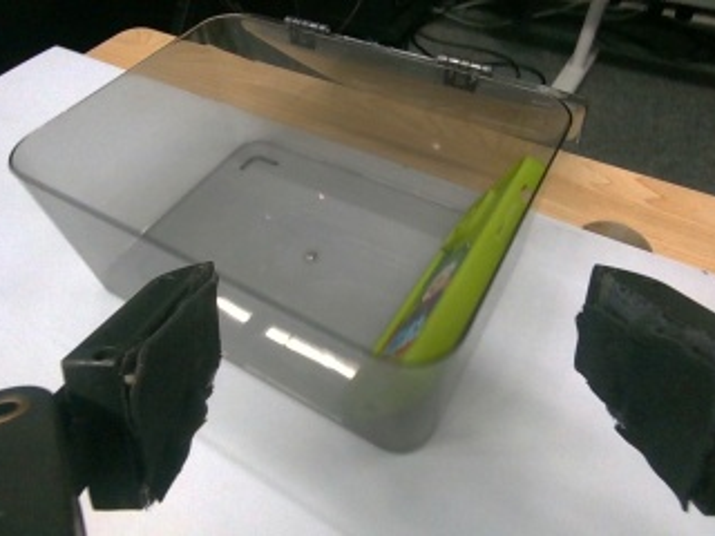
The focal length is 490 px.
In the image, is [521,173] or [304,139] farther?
[304,139]

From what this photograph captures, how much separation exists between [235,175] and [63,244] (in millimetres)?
126

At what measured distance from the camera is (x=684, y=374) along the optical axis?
0.071 m

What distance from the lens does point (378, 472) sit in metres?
0.228

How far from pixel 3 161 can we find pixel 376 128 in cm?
29.9

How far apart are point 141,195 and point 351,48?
0.531 ft

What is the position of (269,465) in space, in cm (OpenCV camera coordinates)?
(-4.2, 9.5, 23.2)

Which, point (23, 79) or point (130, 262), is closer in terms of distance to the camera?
point (130, 262)

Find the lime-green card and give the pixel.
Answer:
[459, 269]

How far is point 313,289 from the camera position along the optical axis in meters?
0.294

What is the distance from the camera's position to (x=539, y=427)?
0.785ft

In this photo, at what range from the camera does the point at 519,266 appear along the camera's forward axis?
30.0 cm

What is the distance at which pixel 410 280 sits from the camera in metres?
0.296

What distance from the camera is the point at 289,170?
36.0 cm

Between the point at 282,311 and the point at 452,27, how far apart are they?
5.980ft

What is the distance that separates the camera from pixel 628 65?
158.2 cm

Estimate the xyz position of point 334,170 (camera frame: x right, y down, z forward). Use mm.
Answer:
(-17, -72, 359)

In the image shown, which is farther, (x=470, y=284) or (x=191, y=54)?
(x=191, y=54)
